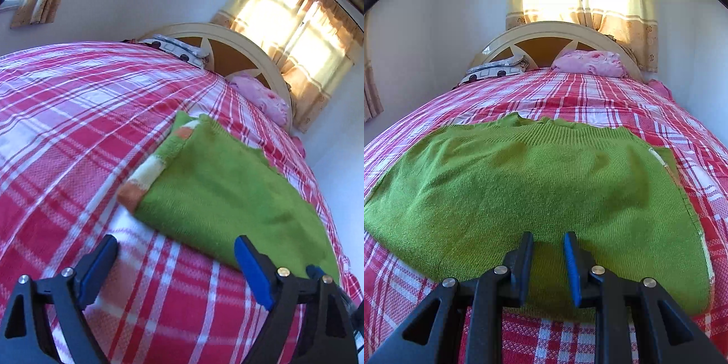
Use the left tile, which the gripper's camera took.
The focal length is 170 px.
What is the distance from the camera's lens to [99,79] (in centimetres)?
27.1

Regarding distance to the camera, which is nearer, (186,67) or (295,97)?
(186,67)

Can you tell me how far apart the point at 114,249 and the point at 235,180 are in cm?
16.2

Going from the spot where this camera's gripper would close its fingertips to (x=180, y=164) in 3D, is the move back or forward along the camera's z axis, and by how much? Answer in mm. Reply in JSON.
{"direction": "forward", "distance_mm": 46}

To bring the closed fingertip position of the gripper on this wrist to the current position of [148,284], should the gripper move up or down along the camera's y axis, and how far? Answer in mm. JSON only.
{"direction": "down", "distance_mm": 29}

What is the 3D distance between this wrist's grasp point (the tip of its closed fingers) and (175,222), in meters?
0.010

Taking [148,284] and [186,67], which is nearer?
[148,284]

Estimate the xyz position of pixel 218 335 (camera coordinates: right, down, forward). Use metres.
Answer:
(0.030, 0.116, 0.089)

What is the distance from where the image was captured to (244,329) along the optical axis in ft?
0.323

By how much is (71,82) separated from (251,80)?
1.497m

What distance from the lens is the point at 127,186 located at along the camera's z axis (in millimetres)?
130

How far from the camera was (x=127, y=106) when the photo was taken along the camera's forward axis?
248 millimetres

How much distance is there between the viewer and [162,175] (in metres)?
0.155

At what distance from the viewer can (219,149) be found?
238mm

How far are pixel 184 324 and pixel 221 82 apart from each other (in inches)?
52.00

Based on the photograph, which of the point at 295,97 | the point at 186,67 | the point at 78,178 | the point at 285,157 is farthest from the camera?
the point at 295,97

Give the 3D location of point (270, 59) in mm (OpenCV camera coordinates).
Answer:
(878, -1218, 1190)

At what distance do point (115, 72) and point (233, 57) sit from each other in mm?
1522

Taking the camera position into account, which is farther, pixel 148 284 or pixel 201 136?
pixel 201 136

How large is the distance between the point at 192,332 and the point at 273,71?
190.8 cm

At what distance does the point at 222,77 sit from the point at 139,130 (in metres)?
1.580

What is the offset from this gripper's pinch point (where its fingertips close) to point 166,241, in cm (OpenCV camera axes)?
(-0.7, 0.6, 0.3)

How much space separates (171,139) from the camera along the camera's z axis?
7.50 inches

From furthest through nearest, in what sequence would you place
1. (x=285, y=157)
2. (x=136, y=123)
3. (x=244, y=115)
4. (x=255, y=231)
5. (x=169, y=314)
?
1. (x=244, y=115)
2. (x=285, y=157)
3. (x=136, y=123)
4. (x=255, y=231)
5. (x=169, y=314)

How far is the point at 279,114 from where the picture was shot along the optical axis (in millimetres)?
1146

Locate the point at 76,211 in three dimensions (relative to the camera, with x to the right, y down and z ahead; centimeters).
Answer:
(-8.0, 2.2, 11.2)

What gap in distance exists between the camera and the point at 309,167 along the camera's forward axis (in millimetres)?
864
